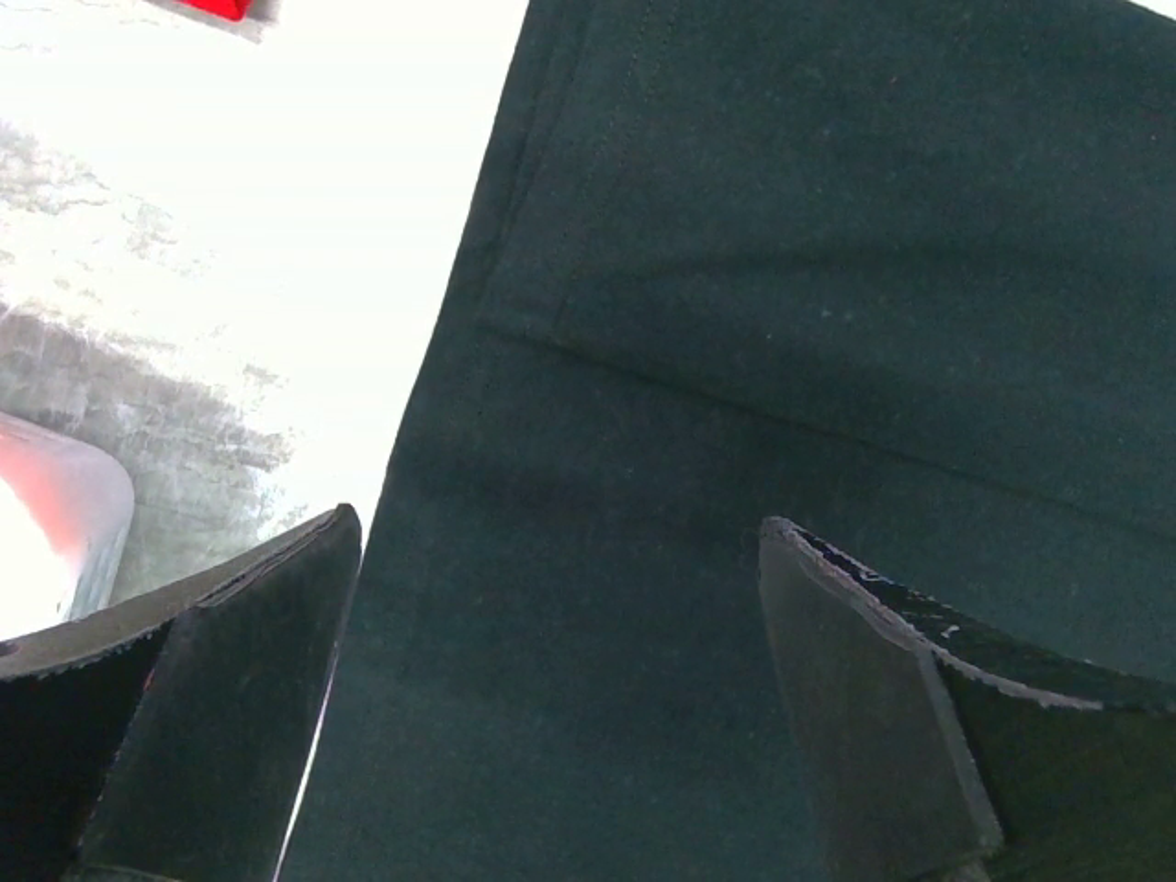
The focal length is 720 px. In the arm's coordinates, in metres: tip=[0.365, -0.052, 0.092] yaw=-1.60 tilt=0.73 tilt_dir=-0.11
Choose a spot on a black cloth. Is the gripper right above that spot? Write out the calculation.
Black cloth: pixel (822, 265)
Where the gripper would land: (550, 461)
Offset right in the image ≈ 0.082 m
Offset up in the image ≈ 0.061 m
Image right, in the arm's axes = (cos(yaw), sin(yaw)) = (cos(-1.60), sin(-1.60)) = (-0.029, -1.000)
Image up, in the arm's axes = (-sin(yaw), cos(yaw)) = (1.000, -0.029)
Move = offset right * image right + offset up * image up = 0.082 * (-0.029, -1.000) + 0.061 * (1.000, -0.029) = (0.059, -0.084) m
Target = tip + move = (0.365, -0.052) + (0.059, -0.084) = (0.424, -0.136) m
Distance to move = sqrt(0.059^2 + (-0.084)^2) = 0.103 m
Lined up (within 0.02 m)? 0.103 >= 0.02, so no
